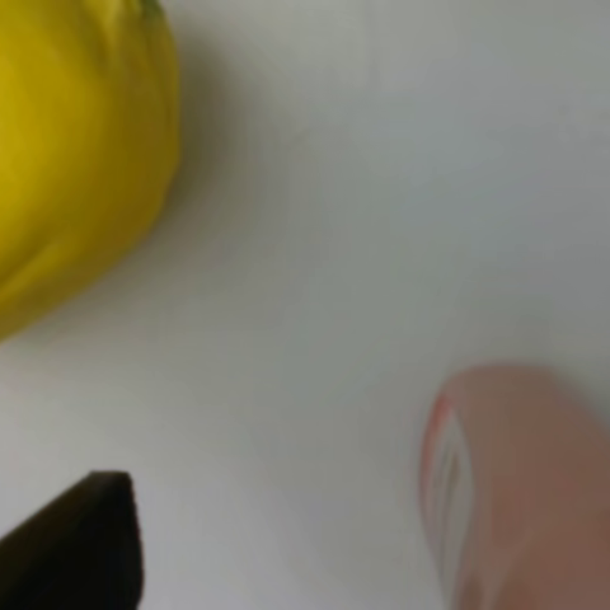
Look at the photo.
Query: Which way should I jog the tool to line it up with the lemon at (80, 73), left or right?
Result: left
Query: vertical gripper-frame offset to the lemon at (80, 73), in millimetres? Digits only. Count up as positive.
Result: +63
